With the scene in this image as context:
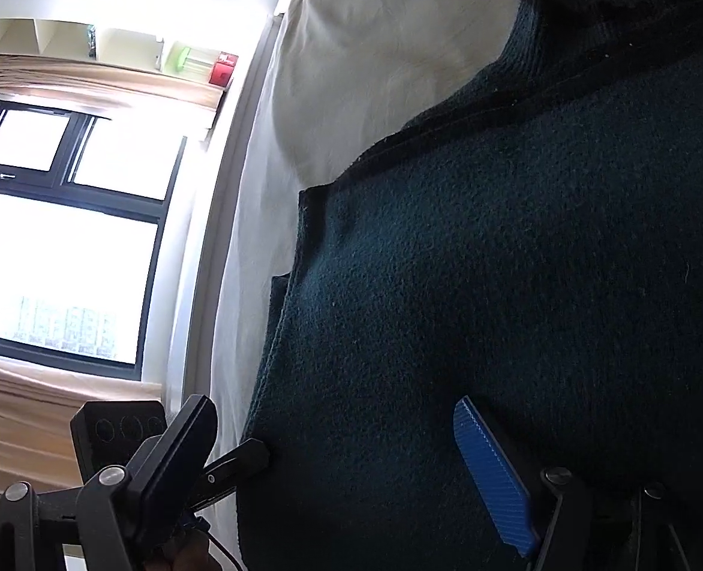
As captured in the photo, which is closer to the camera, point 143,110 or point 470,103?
point 470,103

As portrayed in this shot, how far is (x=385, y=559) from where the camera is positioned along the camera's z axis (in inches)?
4.96

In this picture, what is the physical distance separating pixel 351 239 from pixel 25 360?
250.3 cm

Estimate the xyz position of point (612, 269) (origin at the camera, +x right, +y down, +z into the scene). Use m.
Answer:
(0.071, -0.006, 0.083)

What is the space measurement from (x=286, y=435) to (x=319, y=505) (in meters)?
0.05

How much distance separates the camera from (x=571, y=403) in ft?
0.29

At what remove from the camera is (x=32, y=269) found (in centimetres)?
172.9

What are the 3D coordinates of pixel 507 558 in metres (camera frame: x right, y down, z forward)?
(0.050, 0.084, 0.085)

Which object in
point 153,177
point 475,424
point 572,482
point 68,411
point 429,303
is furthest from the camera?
point 153,177

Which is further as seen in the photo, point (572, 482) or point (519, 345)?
point (519, 345)

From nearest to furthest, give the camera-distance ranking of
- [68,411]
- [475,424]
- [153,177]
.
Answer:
[475,424]
[68,411]
[153,177]

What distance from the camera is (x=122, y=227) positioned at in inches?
83.22

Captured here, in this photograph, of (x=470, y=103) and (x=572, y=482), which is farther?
(x=470, y=103)

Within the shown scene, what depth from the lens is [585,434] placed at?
81 millimetres

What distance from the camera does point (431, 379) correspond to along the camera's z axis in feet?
0.45

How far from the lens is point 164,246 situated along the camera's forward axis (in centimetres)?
215.9

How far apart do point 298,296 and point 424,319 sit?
0.381 ft

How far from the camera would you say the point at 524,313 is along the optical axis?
0.11m

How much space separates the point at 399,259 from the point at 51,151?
9.311 ft

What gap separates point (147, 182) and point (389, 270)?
2593 millimetres

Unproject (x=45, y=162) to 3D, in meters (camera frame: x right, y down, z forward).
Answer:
(-2.082, -0.884, 1.809)

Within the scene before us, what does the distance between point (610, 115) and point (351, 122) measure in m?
0.20

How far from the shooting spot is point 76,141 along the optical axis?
6.352ft
